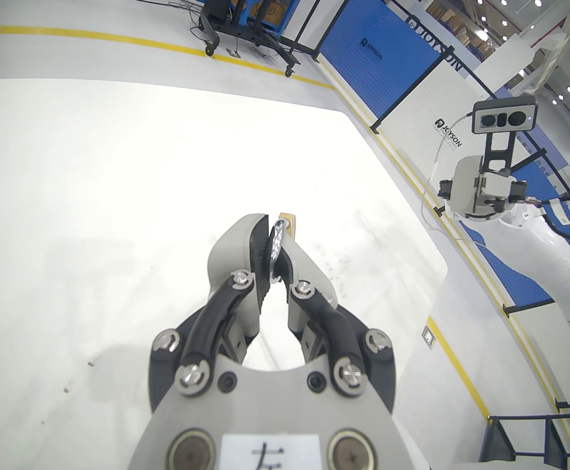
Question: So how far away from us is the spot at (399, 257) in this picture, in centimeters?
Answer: That's 48.8 centimeters.

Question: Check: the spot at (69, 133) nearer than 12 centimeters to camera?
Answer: No.

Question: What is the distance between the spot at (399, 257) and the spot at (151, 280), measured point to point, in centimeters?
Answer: Around 49.5 centimeters.

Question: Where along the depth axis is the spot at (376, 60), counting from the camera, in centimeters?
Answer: It's 255.2 centimeters away.

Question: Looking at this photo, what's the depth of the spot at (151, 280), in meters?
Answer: I'd estimate 0.210 meters.

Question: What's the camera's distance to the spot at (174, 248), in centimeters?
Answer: It's roughly 23.5 centimeters from the lens.

